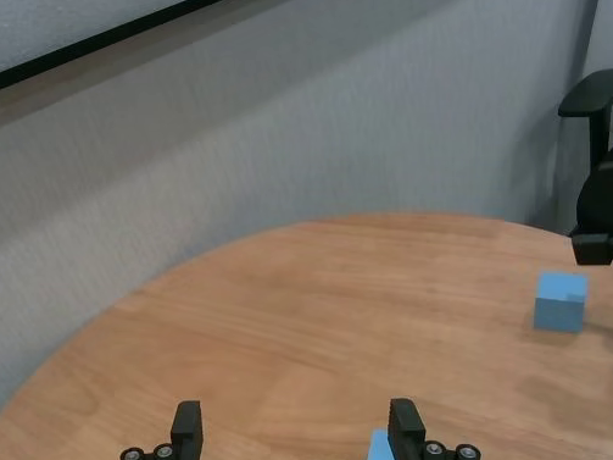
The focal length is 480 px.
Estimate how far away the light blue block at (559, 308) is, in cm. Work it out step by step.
Actual span ~ 4.0 cm
Edges: (557, 330), (563, 274)
Span in pixels = sqrt((563 - 557)**2 + (330 - 274)**2) = 56 px
Depth = focal length * actual span / span in pixels = 480 * 4.0 / 56 = 34.3 cm
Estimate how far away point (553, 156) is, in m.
1.226
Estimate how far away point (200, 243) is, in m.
0.587
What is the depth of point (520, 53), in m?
0.946
